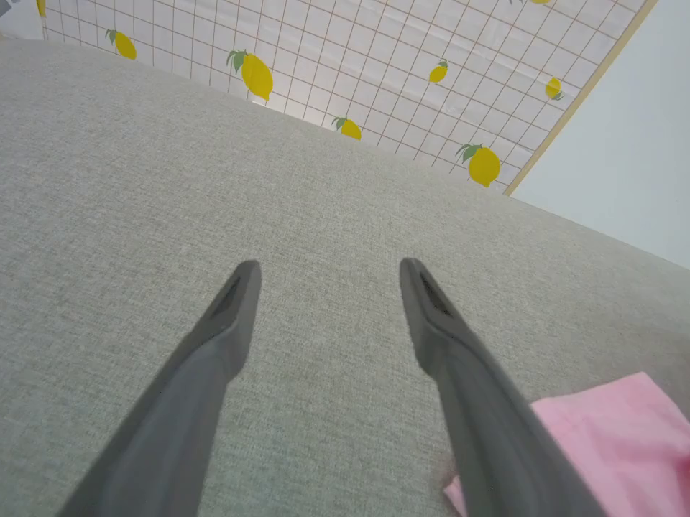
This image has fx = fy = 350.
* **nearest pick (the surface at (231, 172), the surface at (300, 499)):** The surface at (300, 499)
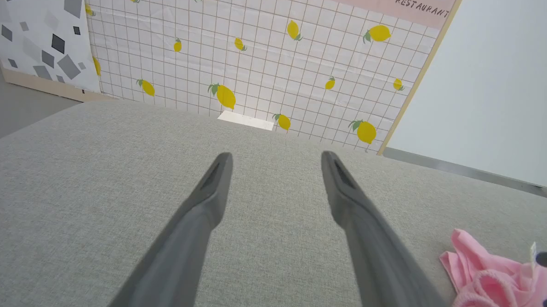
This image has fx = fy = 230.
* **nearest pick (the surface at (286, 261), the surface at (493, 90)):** The surface at (286, 261)
